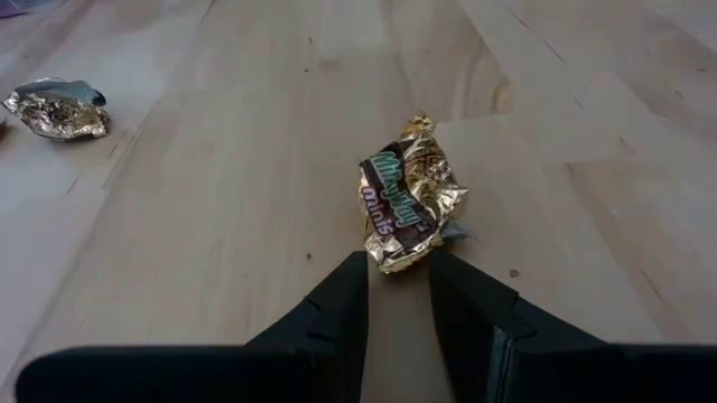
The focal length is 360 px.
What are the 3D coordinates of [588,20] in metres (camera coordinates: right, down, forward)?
(0.126, -0.102, 0.198)

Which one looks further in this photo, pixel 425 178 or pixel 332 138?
pixel 332 138

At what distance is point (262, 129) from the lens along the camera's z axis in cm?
17.2

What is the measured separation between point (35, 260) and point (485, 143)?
18.0 cm

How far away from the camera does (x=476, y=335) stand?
70 millimetres

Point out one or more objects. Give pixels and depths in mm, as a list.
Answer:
- gold foil candy (406, 207): 110 mm

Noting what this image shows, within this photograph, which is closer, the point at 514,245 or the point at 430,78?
the point at 514,245

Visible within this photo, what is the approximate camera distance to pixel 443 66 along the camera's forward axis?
0.612 ft

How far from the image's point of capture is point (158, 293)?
12.0cm

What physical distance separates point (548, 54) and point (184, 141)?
0.186m

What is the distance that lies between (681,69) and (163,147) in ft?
0.789

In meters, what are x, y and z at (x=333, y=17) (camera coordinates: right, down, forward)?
(-0.019, -0.127, 0.244)

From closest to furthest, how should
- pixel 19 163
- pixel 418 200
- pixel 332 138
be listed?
pixel 418 200 → pixel 332 138 → pixel 19 163

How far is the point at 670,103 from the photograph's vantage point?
0.147 meters

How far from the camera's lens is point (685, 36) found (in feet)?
0.577

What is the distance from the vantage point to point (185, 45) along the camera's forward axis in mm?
247

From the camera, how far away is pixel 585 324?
0.096 metres

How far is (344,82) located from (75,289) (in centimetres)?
14.6
